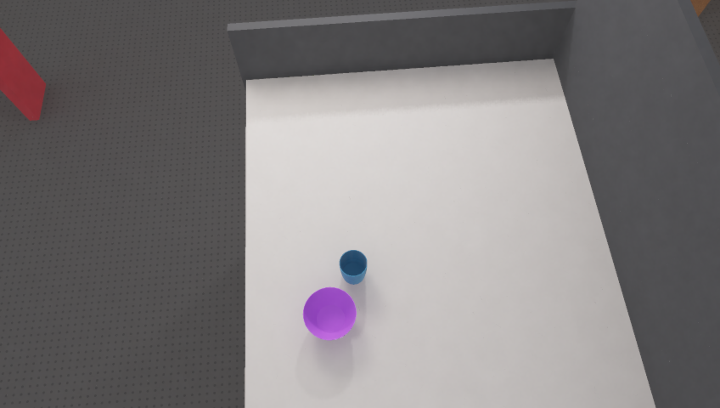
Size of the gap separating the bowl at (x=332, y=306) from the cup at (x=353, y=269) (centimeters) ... 2.7
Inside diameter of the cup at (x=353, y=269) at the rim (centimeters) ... 5.2
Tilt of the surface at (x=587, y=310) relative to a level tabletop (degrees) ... 0
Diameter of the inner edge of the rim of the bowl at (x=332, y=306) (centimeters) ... 9.8
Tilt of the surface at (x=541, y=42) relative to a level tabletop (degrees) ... 90
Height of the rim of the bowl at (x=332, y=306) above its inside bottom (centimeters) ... 4.5
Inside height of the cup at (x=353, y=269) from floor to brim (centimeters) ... 5.9
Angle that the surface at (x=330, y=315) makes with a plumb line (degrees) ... 90
